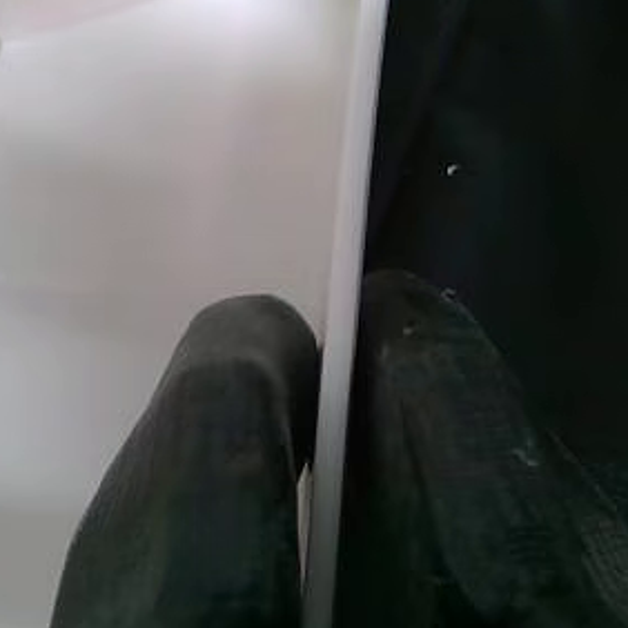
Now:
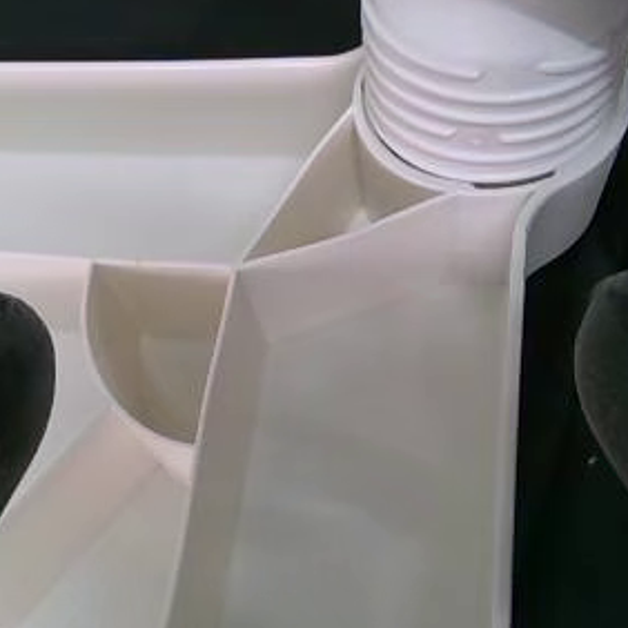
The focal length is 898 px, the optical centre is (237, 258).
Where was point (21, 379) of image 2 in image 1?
on the gripper
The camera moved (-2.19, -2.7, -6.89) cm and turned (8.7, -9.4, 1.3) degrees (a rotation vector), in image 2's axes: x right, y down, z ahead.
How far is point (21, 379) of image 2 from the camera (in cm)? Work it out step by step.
In image 1: it moves with the camera, so can't triangulate
Estimated depth ~ 9.5 cm
